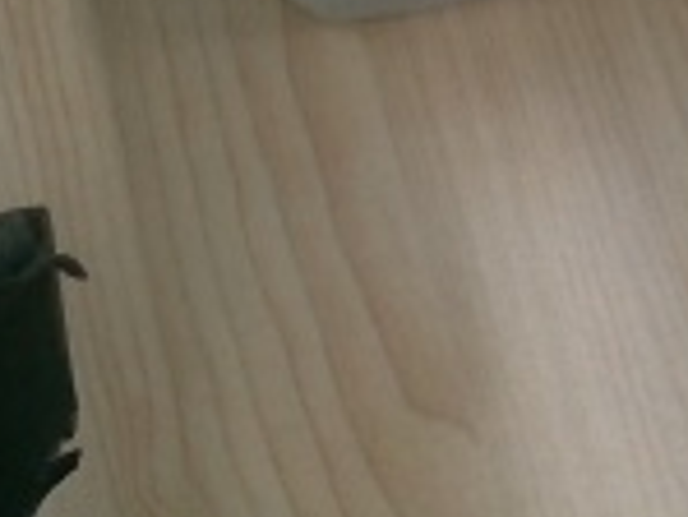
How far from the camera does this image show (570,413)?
0.242 m

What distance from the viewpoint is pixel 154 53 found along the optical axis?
24.6cm

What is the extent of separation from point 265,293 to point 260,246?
1.1cm

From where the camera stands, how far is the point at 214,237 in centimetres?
24.5

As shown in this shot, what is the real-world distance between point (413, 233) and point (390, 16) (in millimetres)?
54

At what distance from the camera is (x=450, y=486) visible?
0.242 m

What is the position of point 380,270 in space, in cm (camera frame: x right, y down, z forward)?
(1.0, 0.3, 24.4)

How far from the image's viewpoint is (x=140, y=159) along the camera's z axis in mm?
245

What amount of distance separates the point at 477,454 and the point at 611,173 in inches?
3.00

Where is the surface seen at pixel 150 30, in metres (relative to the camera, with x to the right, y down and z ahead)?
(-0.046, -0.055, 0.246)

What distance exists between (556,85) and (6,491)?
0.189m

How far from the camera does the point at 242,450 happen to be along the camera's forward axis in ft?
0.798

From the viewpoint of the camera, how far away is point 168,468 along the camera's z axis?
0.243 metres

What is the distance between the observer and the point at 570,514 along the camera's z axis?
24.2 centimetres

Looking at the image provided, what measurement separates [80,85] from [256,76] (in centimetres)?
4.1

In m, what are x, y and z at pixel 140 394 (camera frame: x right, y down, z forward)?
(-0.046, 0.031, 0.244)

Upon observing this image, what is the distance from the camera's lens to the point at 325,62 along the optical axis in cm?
24.5

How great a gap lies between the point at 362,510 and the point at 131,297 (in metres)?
0.074
